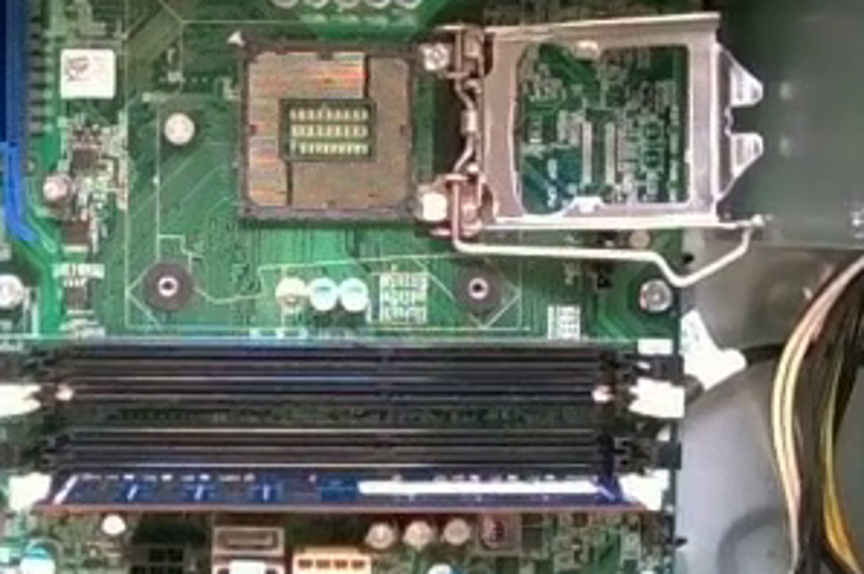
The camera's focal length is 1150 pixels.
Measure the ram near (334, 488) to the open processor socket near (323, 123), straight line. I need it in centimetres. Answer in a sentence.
Measured in 3D, the distance from the ram near (334, 488) to the open processor socket near (323, 123) is 8.6 cm.
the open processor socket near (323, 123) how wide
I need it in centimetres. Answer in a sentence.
For the open processor socket near (323, 123), the width is 4.0 cm.
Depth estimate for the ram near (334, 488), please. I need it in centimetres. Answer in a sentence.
The camera sees the ram near (334, 488) at a depth of 26.2 cm.
